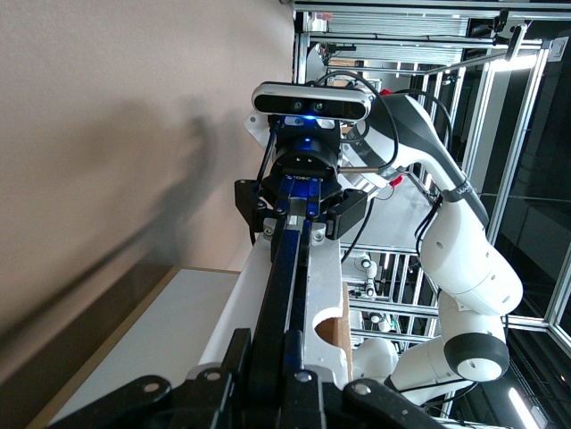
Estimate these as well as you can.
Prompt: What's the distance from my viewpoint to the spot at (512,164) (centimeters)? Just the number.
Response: 171.8

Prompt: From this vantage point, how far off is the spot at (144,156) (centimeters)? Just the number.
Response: 33.8

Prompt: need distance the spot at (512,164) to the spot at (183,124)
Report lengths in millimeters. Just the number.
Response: 1812

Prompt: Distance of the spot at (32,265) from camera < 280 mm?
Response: yes

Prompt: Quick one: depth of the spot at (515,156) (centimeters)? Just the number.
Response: 170.0

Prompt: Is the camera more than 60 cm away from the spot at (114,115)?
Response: no

